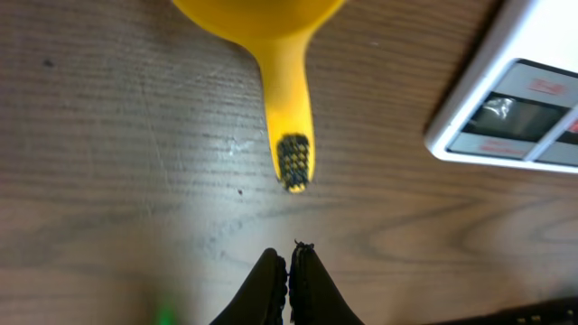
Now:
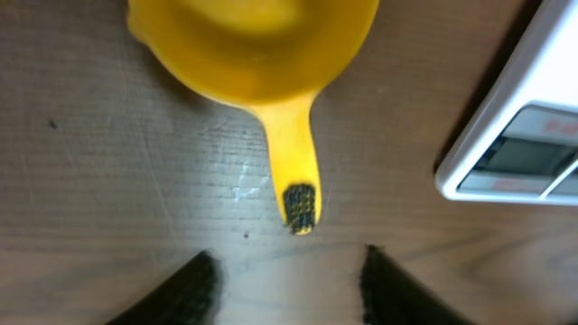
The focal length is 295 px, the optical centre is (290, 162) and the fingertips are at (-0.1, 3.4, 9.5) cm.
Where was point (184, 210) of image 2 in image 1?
[180, 163]
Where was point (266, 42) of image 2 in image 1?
out of view
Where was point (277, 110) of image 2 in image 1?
[273, 48]
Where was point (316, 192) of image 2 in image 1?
[309, 145]
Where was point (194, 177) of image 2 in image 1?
[190, 127]
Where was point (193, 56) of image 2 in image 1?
out of view
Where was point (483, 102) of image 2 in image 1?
[473, 59]
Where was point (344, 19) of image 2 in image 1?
out of view
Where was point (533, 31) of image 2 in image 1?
out of view
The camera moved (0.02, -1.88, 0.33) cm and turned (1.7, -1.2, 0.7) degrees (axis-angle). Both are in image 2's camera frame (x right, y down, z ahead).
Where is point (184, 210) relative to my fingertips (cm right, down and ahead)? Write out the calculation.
Same point in image 1: (180, 163)
Lens distortion: small
Corrected for the turn = (180, 163) rotated by (-1.7, 1.2, -0.7) degrees = (187, 173)
Shift in y = 173 - 210 = -37 px
Pixels from centre = 173 - 162 = 11 px
Depth = (focal length * move down - pixels from centre * move ahead) / shift = (295 * (-1.88) - 11 * 0.33) / (-37) = (-554.6 - 3.63) / (-37) = -558.23 / (-37) = 15.1 cm
Right of the camera = (x - centre x) * depth / focal length = (184 - 290) * 15.1 / 295 = -5.4 cm
Down from the camera = (y - centre y) * depth / focal length = (210 - 162) * 15.1 / 295 = 2.5 cm
From the fingertips = (right, down, depth) - fingertips = (-5.4, 2.5, 15.1) - (-0.1, 3.4, 9.5) = (-5.3, -0.9, 5.6) cm
Between the fingers? no
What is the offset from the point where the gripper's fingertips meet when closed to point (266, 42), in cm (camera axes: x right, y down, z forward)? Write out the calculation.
Same point in image 1: out of view, so can't triangulate
Depth ~ 10.5 cm
Right of the camera = (x - centre x) * depth / focal length = (266 - 290) * 10.5 / 295 = -0.9 cm
Down from the camera = (y - centre y) * depth / focal length = (42 - 162) * 10.5 / 295 = -4.3 cm
From the fingertips = (right, down, depth) - fingertips = (-0.9, -4.3, 10.5) - (-0.1, 3.4, 9.5) = (-0.8, -7.7, 1.0) cm
Between the fingers? no
